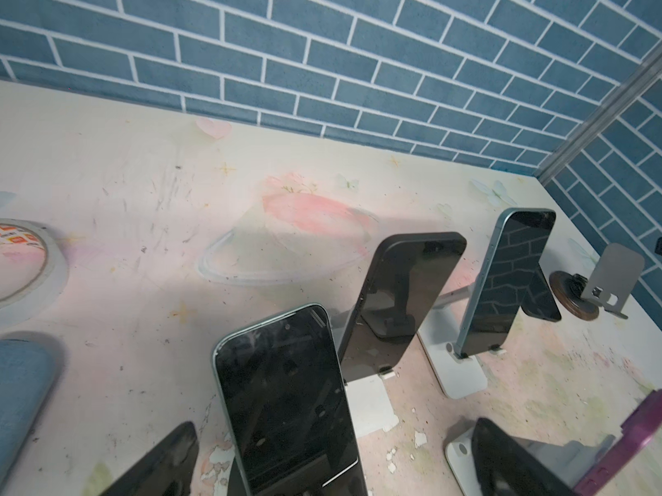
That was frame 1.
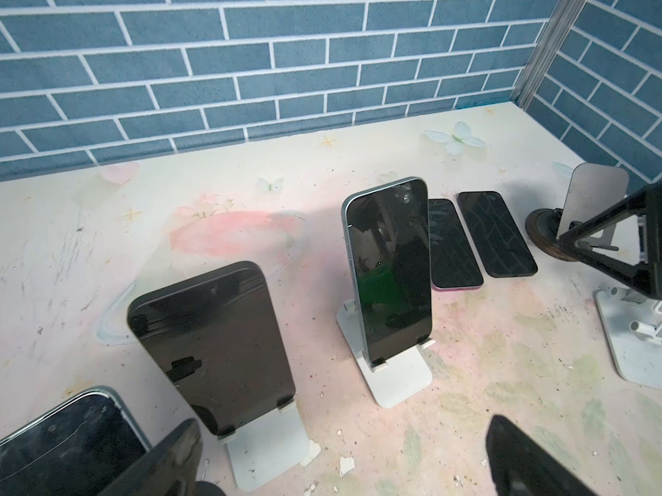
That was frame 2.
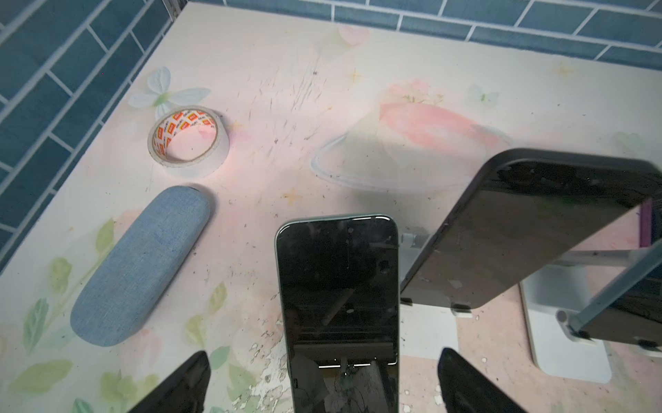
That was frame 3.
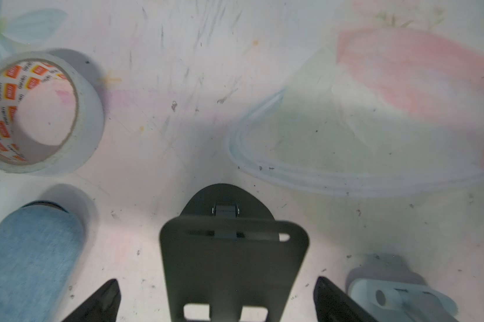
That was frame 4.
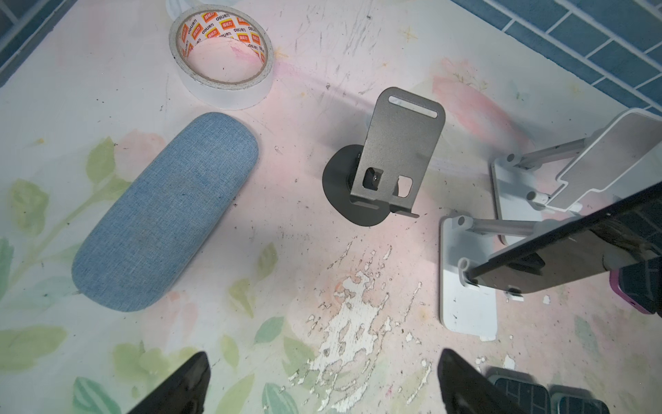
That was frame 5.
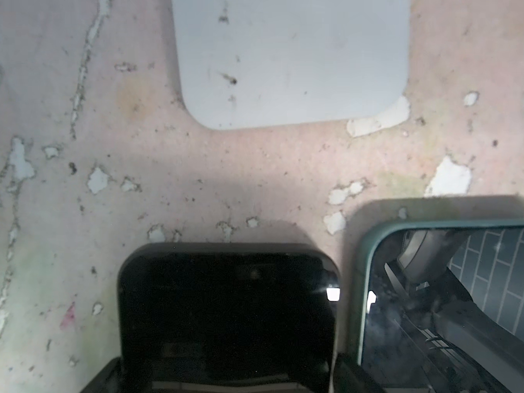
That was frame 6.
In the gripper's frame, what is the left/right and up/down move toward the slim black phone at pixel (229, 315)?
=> 0.1 cm to the right, 2.3 cm up
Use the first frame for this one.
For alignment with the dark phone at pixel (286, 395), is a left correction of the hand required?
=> yes
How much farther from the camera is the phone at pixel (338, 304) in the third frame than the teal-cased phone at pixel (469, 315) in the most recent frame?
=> 4.2 cm
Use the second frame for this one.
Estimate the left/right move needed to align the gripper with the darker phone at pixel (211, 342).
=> 7.8 cm to the left
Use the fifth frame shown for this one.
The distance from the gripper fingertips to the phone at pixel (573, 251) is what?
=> 18.4 cm
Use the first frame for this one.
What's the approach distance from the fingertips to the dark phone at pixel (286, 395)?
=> 5.0 cm
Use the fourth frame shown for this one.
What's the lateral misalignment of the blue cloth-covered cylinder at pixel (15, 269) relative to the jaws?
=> 13.4 cm to the left
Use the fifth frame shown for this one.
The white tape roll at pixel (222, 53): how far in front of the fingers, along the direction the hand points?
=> 23.4 cm
